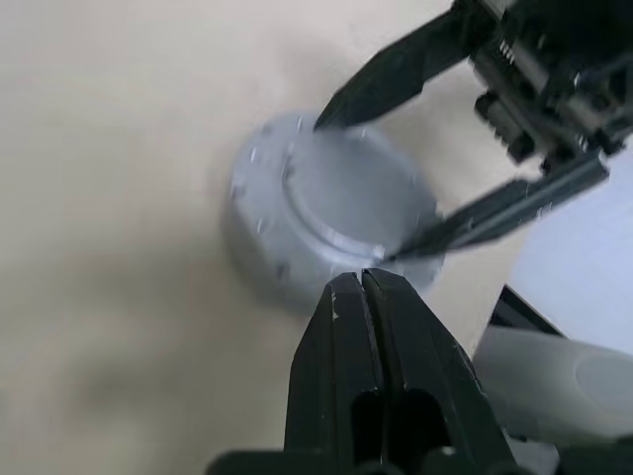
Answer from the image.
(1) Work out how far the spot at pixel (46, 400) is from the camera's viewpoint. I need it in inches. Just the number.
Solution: 4.6
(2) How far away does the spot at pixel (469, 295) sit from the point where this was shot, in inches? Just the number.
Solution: 7.4
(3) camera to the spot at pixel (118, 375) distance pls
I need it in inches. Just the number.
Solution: 5.0
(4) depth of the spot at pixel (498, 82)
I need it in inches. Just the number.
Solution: 5.7
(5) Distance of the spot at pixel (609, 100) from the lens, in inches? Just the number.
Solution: 4.8
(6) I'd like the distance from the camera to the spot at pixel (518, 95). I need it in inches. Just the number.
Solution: 5.5
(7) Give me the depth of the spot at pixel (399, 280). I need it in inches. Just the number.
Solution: 3.3
